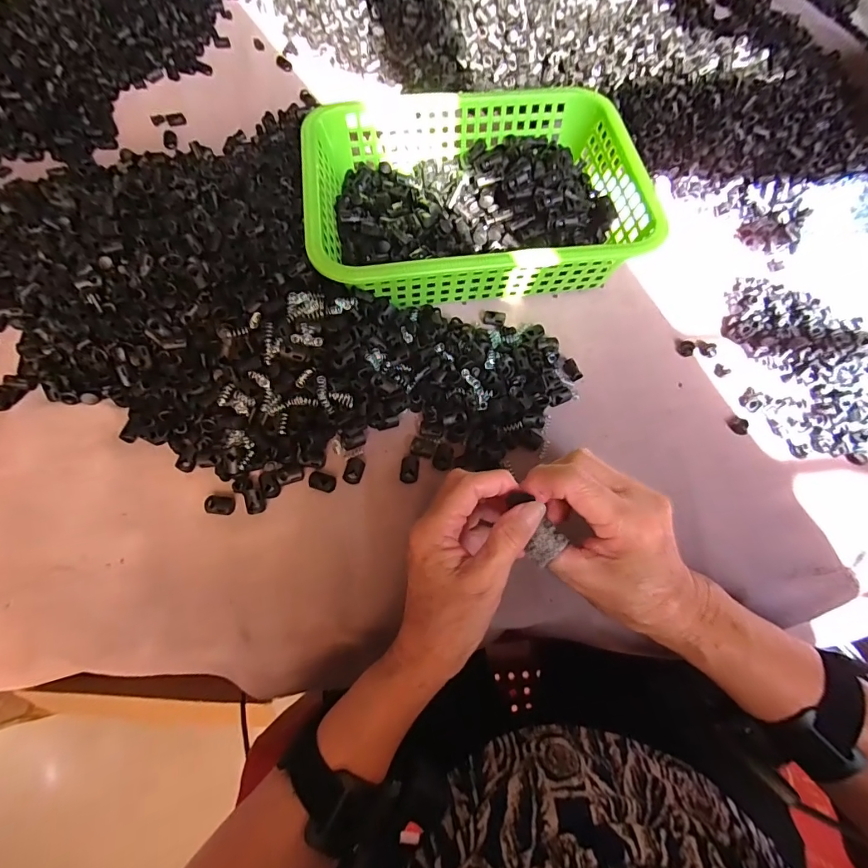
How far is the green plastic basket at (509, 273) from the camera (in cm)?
41.8
